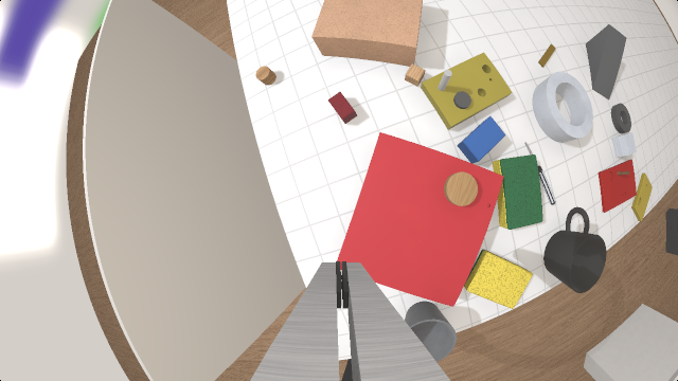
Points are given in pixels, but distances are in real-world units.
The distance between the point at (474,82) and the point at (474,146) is 109 millimetres.
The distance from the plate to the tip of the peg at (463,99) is 8 millimetres.
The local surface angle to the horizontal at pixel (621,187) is 1°.
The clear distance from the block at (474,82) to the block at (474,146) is 15 millimetres.
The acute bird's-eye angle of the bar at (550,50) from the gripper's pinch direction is 46°.
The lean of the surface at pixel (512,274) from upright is 90°.
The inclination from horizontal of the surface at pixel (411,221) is 0°.
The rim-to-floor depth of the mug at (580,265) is 80 millimetres.
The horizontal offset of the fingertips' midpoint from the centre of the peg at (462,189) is 121 millimetres.
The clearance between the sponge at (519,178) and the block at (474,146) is 21 millimetres.
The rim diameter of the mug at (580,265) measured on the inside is 87 millimetres.
